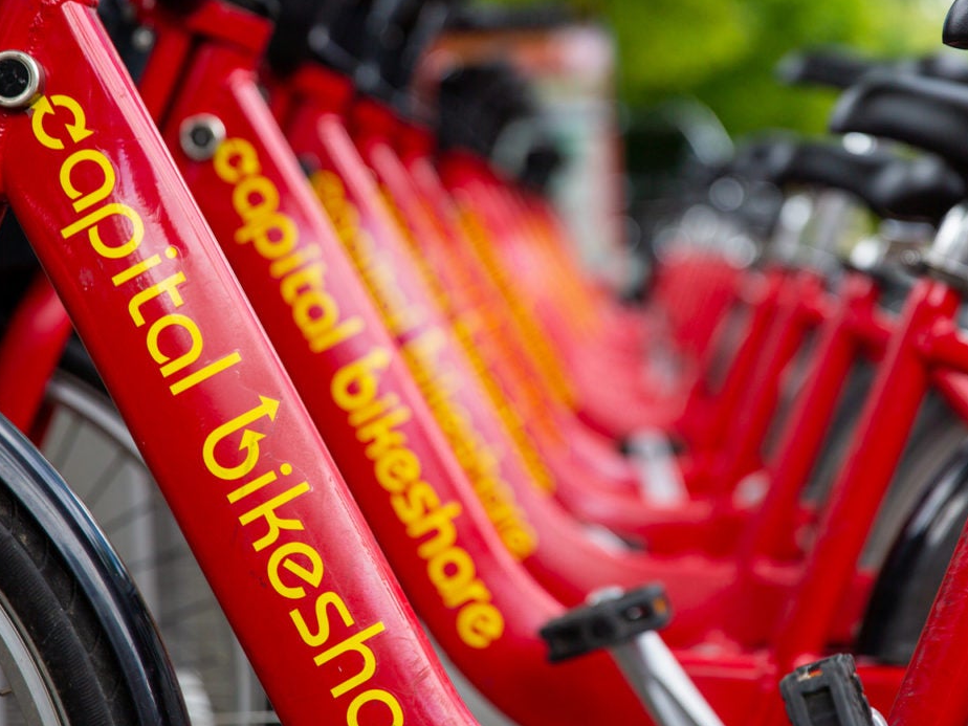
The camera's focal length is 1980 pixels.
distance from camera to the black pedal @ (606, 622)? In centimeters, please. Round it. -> 132
